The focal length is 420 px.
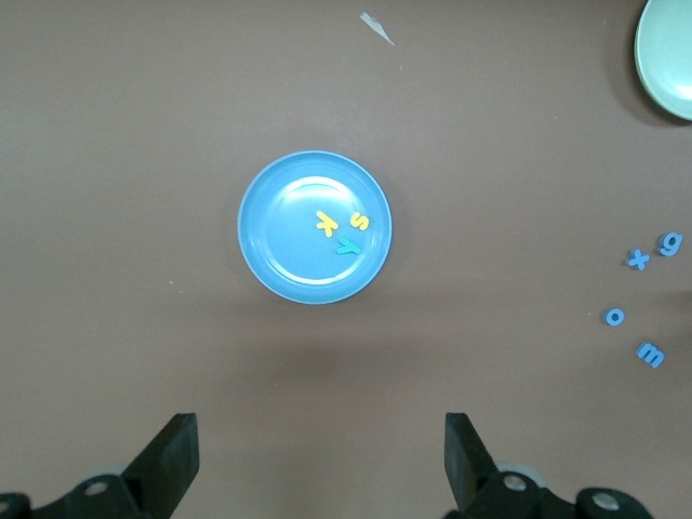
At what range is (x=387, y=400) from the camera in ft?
1.97

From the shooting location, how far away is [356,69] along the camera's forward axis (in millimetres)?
536

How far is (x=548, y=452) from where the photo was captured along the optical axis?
0.62 m

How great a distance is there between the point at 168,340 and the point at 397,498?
408 millimetres

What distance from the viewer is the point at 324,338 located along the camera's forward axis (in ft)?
1.92

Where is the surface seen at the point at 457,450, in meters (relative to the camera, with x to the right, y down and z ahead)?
(0.034, 0.059, 0.131)

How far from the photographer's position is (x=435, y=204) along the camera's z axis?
56.4cm

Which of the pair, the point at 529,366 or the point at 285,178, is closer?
the point at 285,178

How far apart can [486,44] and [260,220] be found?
0.37 meters

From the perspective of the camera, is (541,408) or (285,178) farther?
(541,408)

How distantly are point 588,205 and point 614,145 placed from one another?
86 millimetres

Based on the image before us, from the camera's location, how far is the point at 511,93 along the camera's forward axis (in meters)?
0.55

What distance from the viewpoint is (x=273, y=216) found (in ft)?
1.80

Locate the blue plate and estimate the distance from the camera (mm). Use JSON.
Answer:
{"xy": [281, 239], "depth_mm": 555}

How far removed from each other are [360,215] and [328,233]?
0.05 metres

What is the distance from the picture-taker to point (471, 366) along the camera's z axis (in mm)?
597

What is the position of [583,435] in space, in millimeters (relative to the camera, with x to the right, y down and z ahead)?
(348, 254, 617)

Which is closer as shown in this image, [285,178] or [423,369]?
[285,178]
